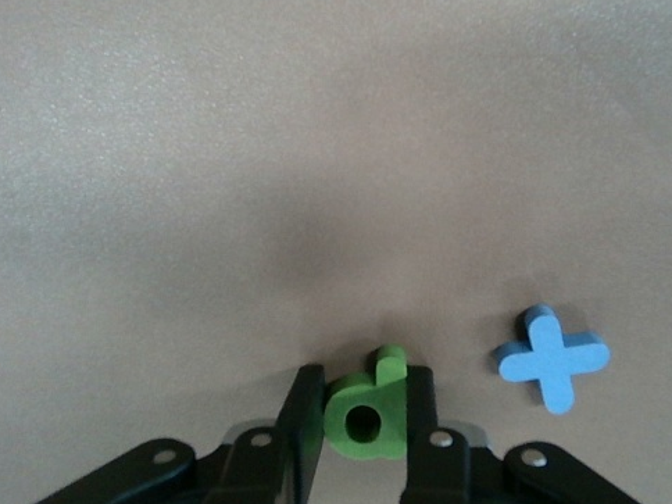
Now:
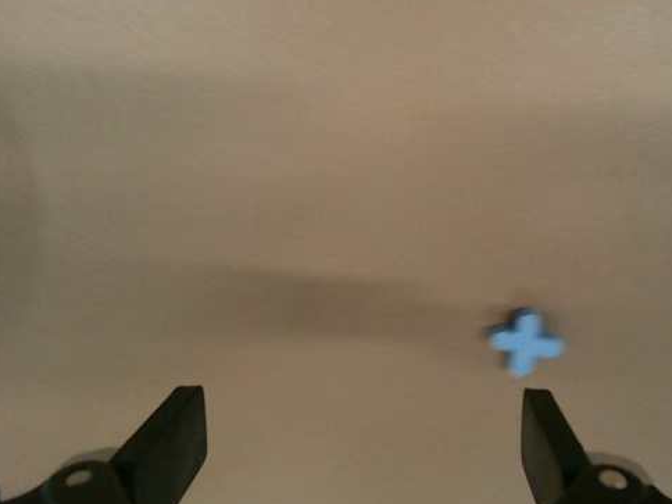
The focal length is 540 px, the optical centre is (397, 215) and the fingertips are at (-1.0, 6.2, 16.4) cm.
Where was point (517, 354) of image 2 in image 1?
[548, 379]
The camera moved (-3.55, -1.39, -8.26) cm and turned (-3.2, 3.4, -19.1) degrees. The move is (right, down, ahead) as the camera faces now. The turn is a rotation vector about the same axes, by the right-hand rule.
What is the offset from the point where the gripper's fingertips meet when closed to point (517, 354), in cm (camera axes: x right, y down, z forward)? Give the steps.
Match in image 1: (548, 379)
Lens distortion: small
Corrected for the turn = (548, 379) rotated by (3.2, -3.4, 19.1) degrees = (457, 379)
Parallax in x = 457 - 517 = -60 px
Pixels from centre = 457 - 397 = 60 px
Depth = (focal length · move right - pixels from centre · move ahead) / parallax = (540 · (-3.55) - 60 · (-8.26)) / (-60) = (-1917 - (-495.6)) / (-60) = -1421.4 / (-60) = 23.7 cm
Right of the camera = (x - centre x) · depth / focal length = (517 - 397) · 23.7 / 540 = 5.3 cm
Down from the camera = (y - centre y) · depth / focal length = (354 - 215) · 23.7 / 540 = 6.1 cm
From the fingertips = (right, down, depth) - fingertips = (5.3, 6.1, 23.7) - (-1.0, 6.2, 16.4) = (6.3, -0.1, 7.3) cm
Between the fingers? no
